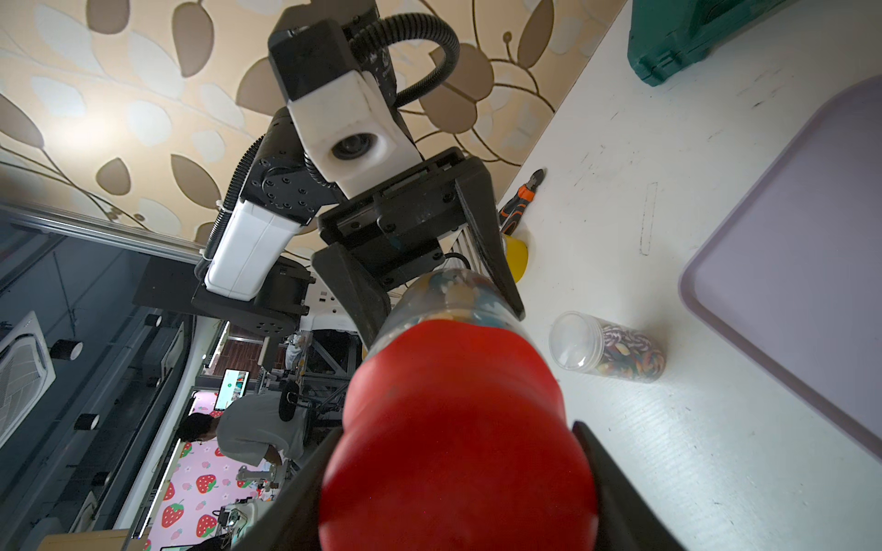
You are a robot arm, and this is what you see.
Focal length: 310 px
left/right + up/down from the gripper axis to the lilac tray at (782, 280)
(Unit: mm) right 282mm; down 37mm
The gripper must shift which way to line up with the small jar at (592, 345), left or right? right
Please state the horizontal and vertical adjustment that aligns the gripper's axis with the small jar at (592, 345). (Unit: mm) right 128mm; down 93mm
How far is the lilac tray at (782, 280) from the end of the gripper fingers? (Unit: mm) 332mm
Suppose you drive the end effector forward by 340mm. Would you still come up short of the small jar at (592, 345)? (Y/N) N
